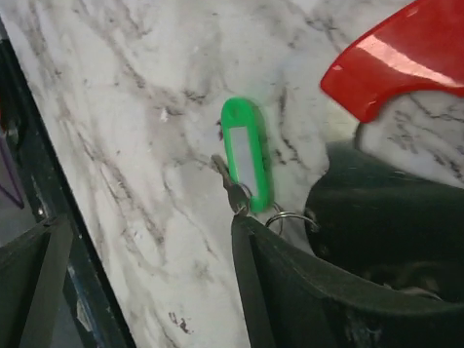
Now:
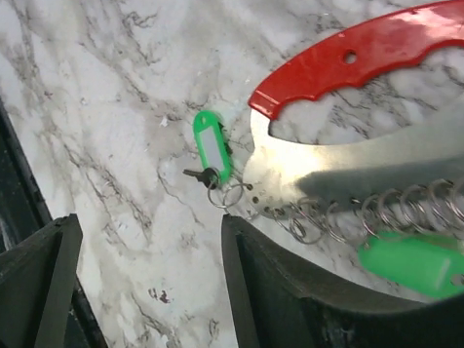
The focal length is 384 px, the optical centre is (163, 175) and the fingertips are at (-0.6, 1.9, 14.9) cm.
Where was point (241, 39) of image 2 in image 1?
out of view
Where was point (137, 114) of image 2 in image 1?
[137, 103]
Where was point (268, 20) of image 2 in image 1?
out of view
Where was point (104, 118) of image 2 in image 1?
[107, 105]
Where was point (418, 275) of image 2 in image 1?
out of view
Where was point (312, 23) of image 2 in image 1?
out of view
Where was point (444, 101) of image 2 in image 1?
out of view
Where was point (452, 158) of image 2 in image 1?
out of view
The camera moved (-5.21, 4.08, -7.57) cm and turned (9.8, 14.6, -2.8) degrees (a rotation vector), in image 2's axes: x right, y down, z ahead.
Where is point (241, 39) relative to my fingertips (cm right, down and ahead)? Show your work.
Match in image 1: out of view, so can't triangulate
Depth ≈ 23.2 cm
Right of the camera = (x - centre x) * depth / focal length = (241 - 163) * 23.2 / 384 = 4.7 cm
Down from the camera = (y - centre y) * depth / focal length = (39 - 175) * 23.2 / 384 = -8.2 cm
From the fingertips = (right, down, depth) - fingertips = (4.7, -8.2, 23.2) - (-0.6, 1.9, 14.9) = (5.3, -10.1, 8.3) cm
Between the fingers? no
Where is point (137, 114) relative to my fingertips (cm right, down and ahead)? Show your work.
Match in image 1: (137, 103)
Lens distortion: small
With the camera's turn undone = (137, 103) rotated by (-9.8, -14.6, 2.8) degrees = (38, 164)
Parallax in x = 38 - 137 = -99 px
Pixels from centre = 38 - 163 = -125 px
Depth = (focal length * move right - pixels from centre * move ahead) / parallax = (384 * (-5.21) - (-125) * (-7.57)) / (-99) = (-2000.64 - 946.25) / (-99) = -2946.89 / (-99) = 29.8 cm
Right of the camera = (x - centre x) * depth / focal length = (137 - 163) * 29.8 / 384 = -2.0 cm
Down from the camera = (y - centre y) * depth / focal length = (114 - 175) * 29.8 / 384 = -4.7 cm
From the fingertips = (right, down, depth) - fingertips = (-2.0, -4.7, 29.8) - (-0.6, 1.9, 14.9) = (-1.4, -6.6, 14.9) cm
Between the fingers? no
